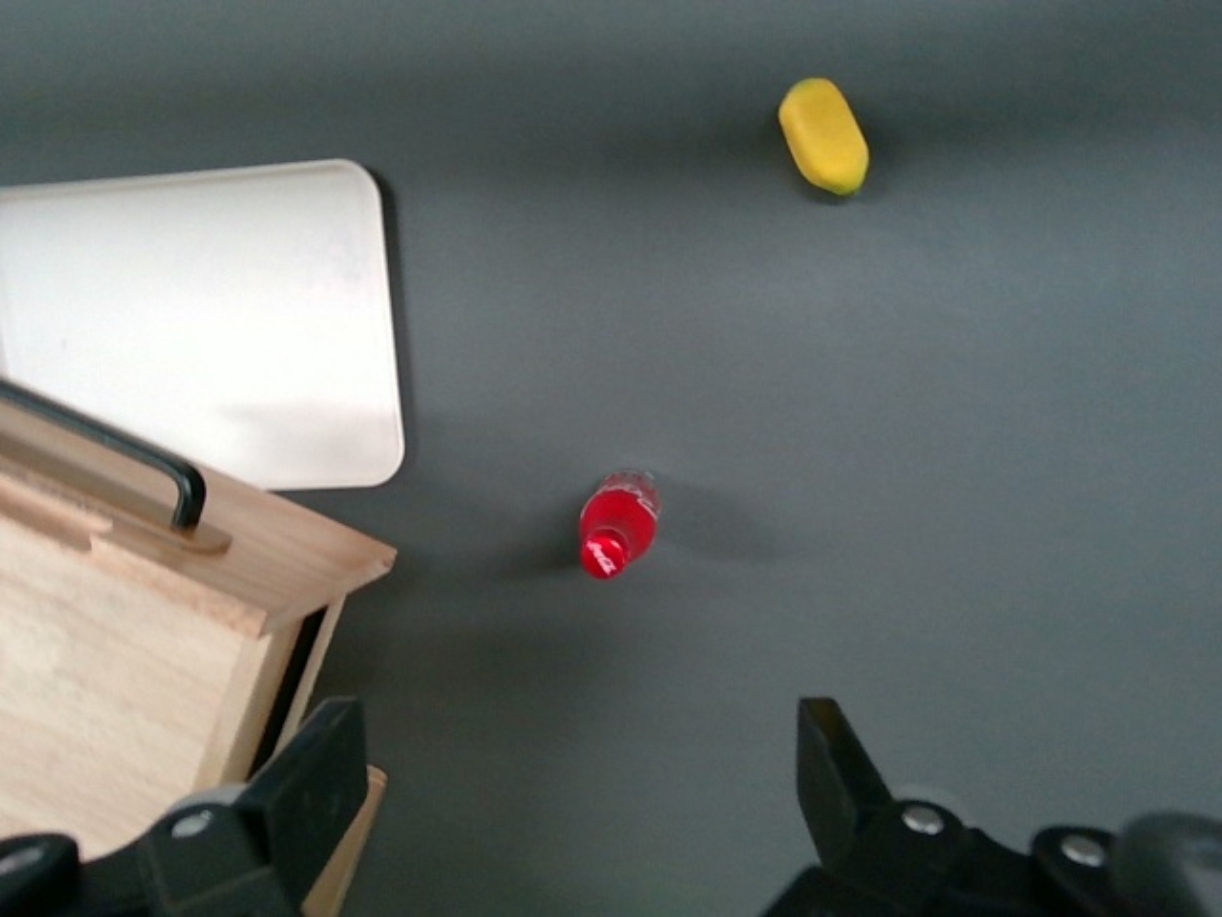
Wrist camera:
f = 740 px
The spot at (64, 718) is 26.8 centimeters above the work surface.
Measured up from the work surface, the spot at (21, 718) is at 26.7 centimeters.
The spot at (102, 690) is 26.9 centimeters above the work surface.
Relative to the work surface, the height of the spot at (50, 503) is 29.7 centimeters.
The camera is 61.0 centimeters above the work surface.
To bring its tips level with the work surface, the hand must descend 46.5 centimeters.
